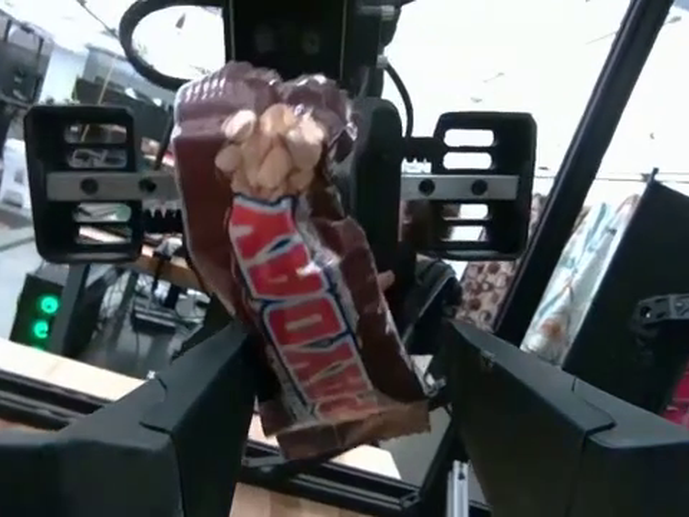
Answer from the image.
more distant of the point at column 3, row 264 / the point at column 297, row 89: point at column 3, row 264
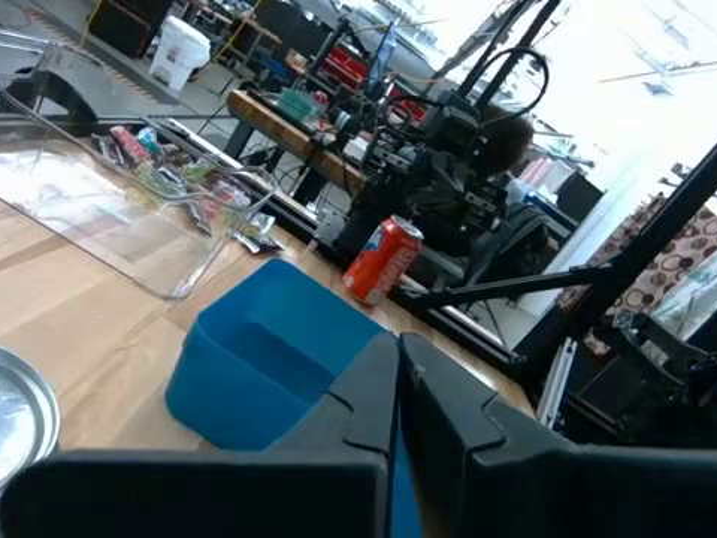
more distant of the point at column 159, row 224 / the point at column 635, row 141: point at column 635, row 141
